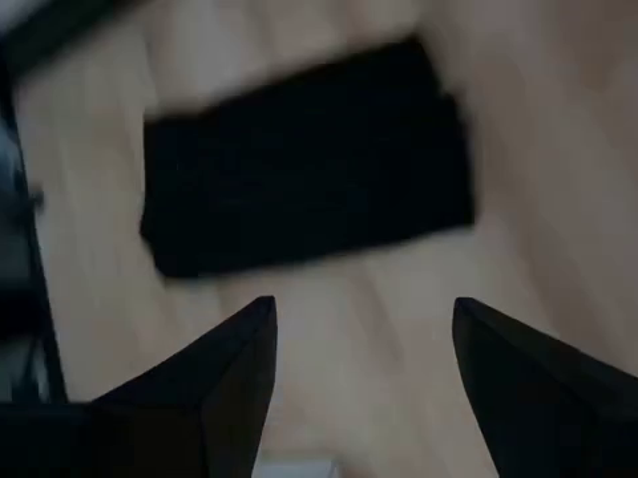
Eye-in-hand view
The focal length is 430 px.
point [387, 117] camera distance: 35.8 cm
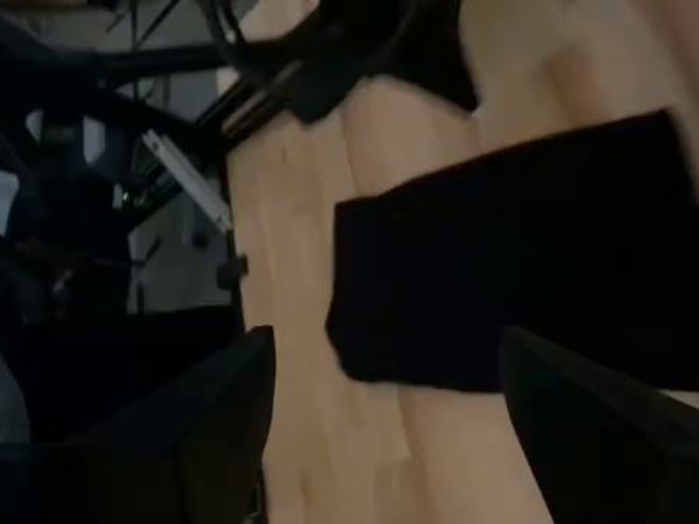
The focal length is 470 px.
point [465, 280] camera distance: 37.7 cm
